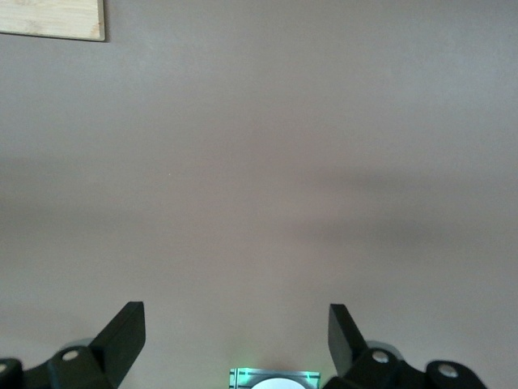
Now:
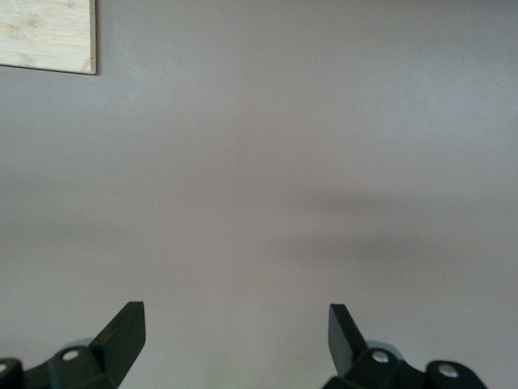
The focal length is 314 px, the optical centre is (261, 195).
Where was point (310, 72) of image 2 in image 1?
[328, 32]
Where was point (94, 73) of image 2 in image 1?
[103, 39]
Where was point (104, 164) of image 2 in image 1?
[117, 135]
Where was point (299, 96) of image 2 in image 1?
[316, 58]
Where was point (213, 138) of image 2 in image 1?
[227, 106]
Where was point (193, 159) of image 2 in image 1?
[206, 128]
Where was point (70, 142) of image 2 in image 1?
[83, 113]
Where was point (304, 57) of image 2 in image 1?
[322, 16]
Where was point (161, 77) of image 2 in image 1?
[172, 42]
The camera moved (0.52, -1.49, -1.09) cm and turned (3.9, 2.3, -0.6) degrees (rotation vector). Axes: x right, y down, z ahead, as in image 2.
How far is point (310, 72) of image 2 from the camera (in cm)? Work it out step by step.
Same point in image 1: (328, 32)
Lens distortion: small
Without the rotation = (328, 32) rotated by (-3.9, -2.3, 0.6) degrees = (315, 60)
Parallax in y = 60 - 72 = -12 px
Pixels from centre = 60 - 195 = -135 px
Depth = (focal length * move down - pixels from centre * move ahead) / parallax = (314 * (-1.49) - (-135) * (-1.09)) / (-12) = (-467.86 - 147.15) / (-12) = -615.01 / (-12) = 51.3 cm
